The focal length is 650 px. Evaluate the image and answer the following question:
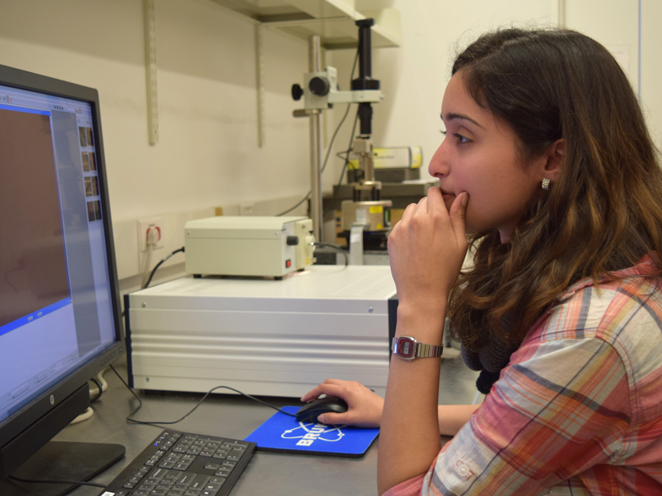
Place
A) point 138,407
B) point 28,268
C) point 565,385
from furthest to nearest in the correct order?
1. point 138,407
2. point 28,268
3. point 565,385

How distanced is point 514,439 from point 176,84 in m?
1.41

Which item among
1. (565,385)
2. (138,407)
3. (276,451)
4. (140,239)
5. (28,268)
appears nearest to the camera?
(565,385)

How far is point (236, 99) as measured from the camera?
2131 millimetres

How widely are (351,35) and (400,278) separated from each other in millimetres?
2003

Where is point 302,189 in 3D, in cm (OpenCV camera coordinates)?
(-12, -24, 271)

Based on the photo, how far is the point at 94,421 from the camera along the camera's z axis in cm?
107

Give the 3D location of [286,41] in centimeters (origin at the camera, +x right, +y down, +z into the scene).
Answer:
(-17, -80, 253)

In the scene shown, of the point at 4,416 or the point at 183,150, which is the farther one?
the point at 183,150

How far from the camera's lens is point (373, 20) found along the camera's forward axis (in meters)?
2.23

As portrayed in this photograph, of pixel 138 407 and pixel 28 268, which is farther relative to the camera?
pixel 138 407

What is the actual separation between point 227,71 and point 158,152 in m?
0.51

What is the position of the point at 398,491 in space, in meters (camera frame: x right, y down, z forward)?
(0.08, 0.27, 0.74)

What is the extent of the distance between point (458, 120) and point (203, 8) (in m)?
1.35

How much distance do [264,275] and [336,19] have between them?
46.5 inches

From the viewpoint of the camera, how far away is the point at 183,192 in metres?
1.80

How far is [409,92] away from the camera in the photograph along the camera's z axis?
2907 millimetres

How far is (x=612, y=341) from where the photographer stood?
64cm

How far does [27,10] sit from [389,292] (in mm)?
884

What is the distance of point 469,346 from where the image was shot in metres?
0.94

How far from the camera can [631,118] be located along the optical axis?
0.77 meters

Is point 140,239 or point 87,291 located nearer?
point 87,291

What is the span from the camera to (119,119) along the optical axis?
1.53 meters
